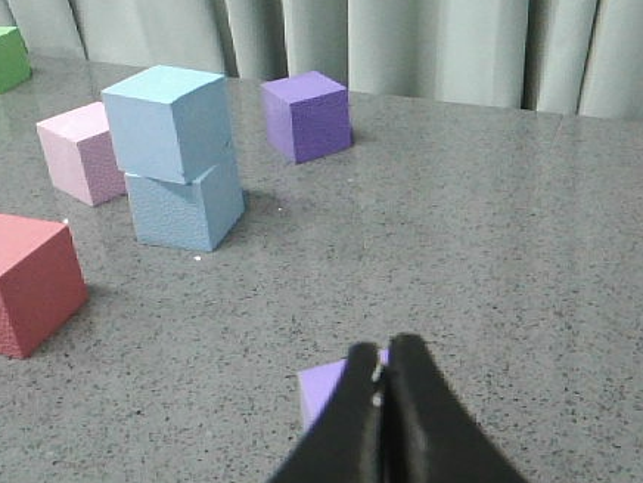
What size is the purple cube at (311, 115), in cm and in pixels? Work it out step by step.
True size ~ 7.9 cm
Edges: (266, 126), (347, 107)
Apparent size = sqrt((347 - 266)**2 + (126 - 107)**2) = 83 px
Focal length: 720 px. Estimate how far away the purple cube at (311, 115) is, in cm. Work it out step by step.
Depth = focal length * true size / apparent size = 720 * 7.9 / 83 = 68.5 cm
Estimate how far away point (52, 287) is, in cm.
45.7
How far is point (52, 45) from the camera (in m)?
0.93
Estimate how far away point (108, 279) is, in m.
0.51
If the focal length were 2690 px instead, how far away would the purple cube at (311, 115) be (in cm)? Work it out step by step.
Depth = focal length * true size / apparent size = 2690 * 7.9 / 83 = 256.0 cm
